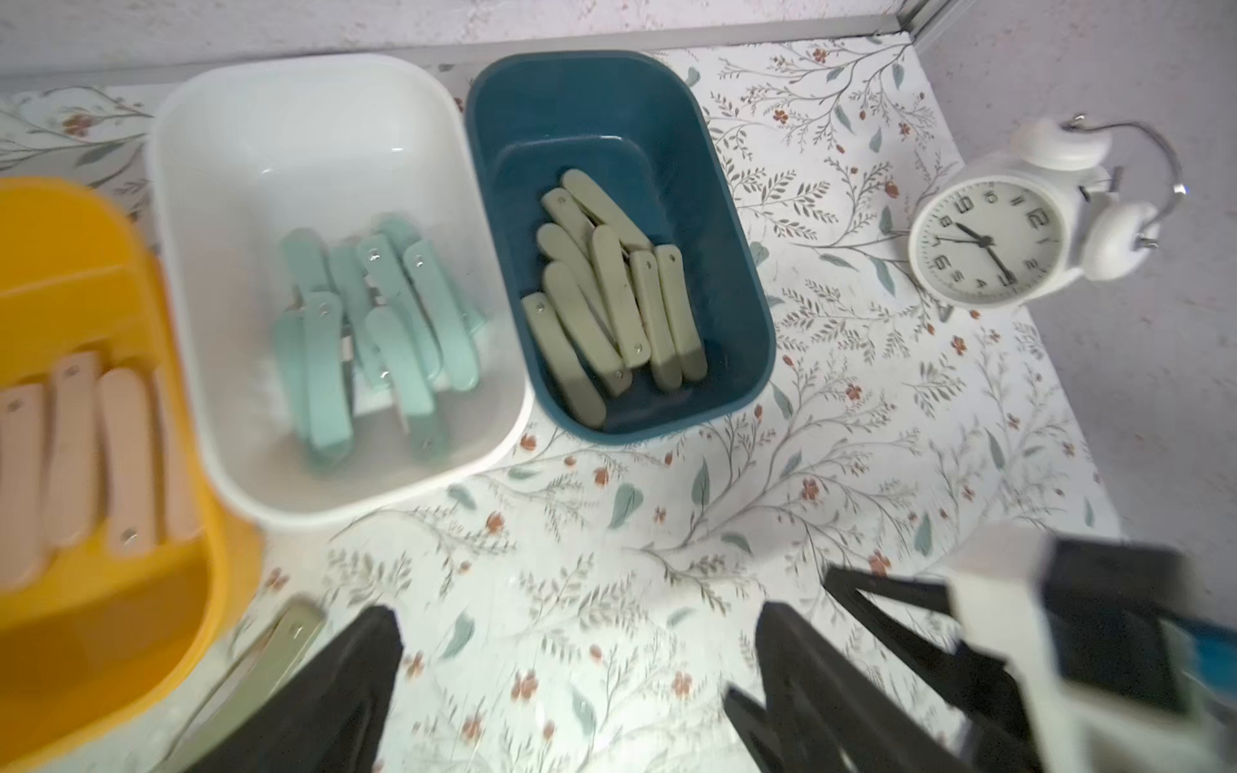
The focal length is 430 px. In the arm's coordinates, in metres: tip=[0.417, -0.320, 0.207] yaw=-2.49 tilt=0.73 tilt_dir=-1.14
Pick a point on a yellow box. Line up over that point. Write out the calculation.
Yellow box: at (80, 601)
Spot straight below the gripper: (530, 541)
Error right in the image ≈ -0.243 m
Error up in the image ≈ -0.026 m
Image right, in the arm's axes = (cos(yaw), sin(yaw)) = (cos(-2.49), sin(-2.49)) = (-0.795, -0.606)
Image up, in the arm's axes = (-sin(yaw), cos(yaw)) = (0.606, -0.795)
Move = error right × image right + error up × image up = -0.243 × (-0.795, -0.606) + (-0.026) × (0.606, -0.795) = (0.177, 0.168) m
New position = tip + move = (0.417, -0.320) + (0.177, 0.168) = (0.594, -0.152) m
Distance to move = √(0.177² + 0.168²) = 0.244 m
Already lined up (within 0.02 m)? 0.244 ≥ 0.02, so no
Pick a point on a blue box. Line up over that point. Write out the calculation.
Blue box: at (602, 101)
Spot straight below the gripper: (530, 541)
Error right in the image ≈ 0.040 m
Error up in the image ≈ 0.286 m
Image right, in the arm's axes = (cos(yaw), sin(yaw)) = (cos(-2.49), sin(-2.49)) = (-0.795, -0.606)
Image up, in the arm's axes = (-sin(yaw), cos(yaw)) = (0.606, -0.795)
Move = error right × image right + error up × image up = 0.040 × (-0.795, -0.606) + 0.286 × (0.606, -0.795) = (0.142, -0.252) m
New position = tip + move = (0.417, -0.320) + (0.142, -0.252) = (0.559, -0.572) m
Distance to move = √(0.142² + (-0.252)²) = 0.289 m
Already lined up (within 0.02 m)? 0.289 ≥ 0.02, so no
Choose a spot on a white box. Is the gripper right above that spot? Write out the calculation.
White box: at (300, 134)
Spot straight below the gripper: (530, 541)
Error right in the image ≈ -0.152 m
Error up in the image ≈ 0.231 m
Image right, in the arm's axes = (cos(yaw), sin(yaw)) = (cos(-2.49), sin(-2.49)) = (-0.795, -0.606)
Image up, in the arm's axes = (-sin(yaw), cos(yaw)) = (0.606, -0.795)
Move = error right × image right + error up × image up = -0.152 × (-0.795, -0.606) + 0.231 × (0.606, -0.795) = (0.261, -0.092) m
New position = tip + move = (0.417, -0.320) + (0.261, -0.092) = (0.678, -0.412) m
Distance to move = √(0.261² + (-0.092)²) = 0.277 m
Lined up (within 0.02 m)? 0.277 ≥ 0.02, so no
